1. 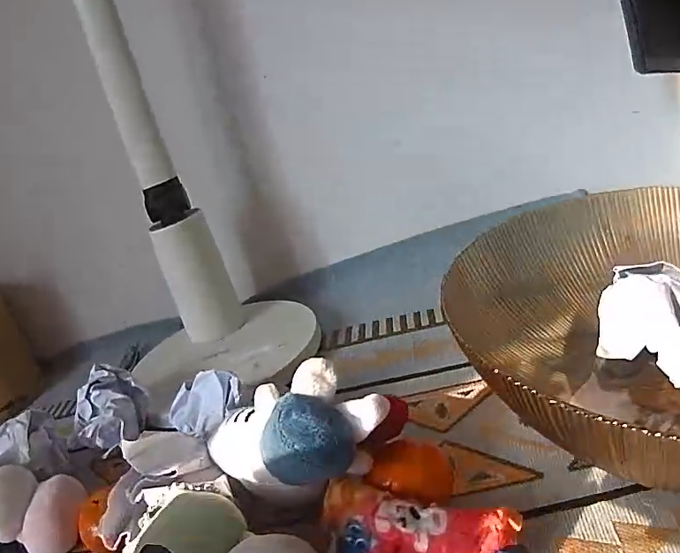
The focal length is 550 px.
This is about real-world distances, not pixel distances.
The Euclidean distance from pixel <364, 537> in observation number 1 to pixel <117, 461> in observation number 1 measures 22 centimetres.
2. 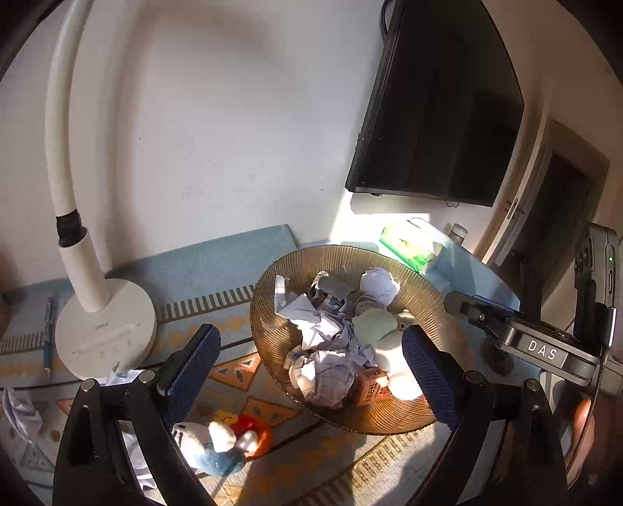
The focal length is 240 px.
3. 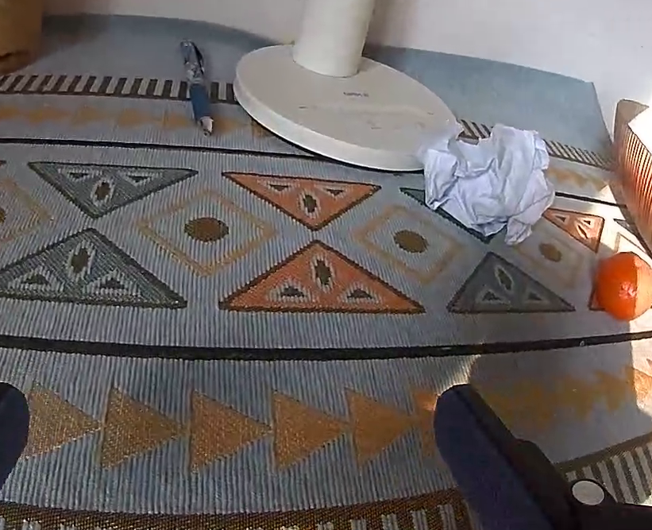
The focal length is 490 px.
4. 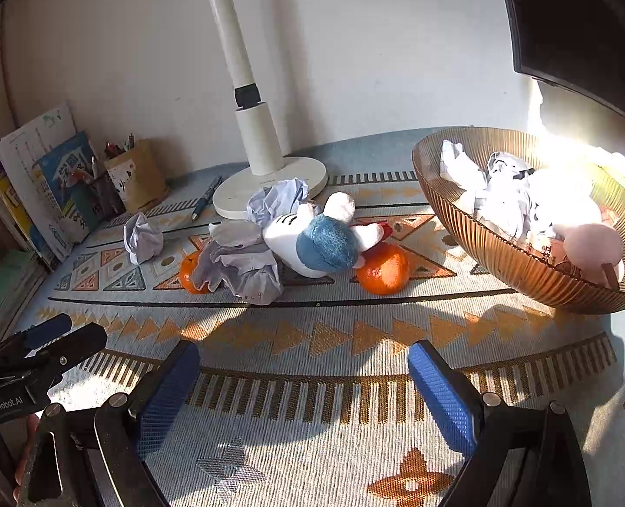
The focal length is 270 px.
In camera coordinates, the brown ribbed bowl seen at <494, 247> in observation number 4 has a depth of 12 centimetres.
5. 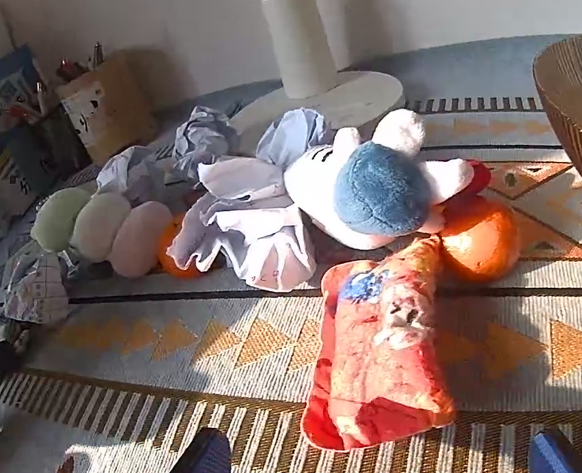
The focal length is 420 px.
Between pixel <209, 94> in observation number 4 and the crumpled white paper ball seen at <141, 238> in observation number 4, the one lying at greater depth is pixel <209, 94> in observation number 4.
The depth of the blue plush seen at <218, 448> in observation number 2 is 12 centimetres.
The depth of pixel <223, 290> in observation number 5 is 23 centimetres.
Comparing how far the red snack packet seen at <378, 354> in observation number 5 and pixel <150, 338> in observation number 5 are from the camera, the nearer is the red snack packet seen at <378, 354> in observation number 5.
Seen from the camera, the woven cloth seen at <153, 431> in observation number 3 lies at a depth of 14 centimetres.
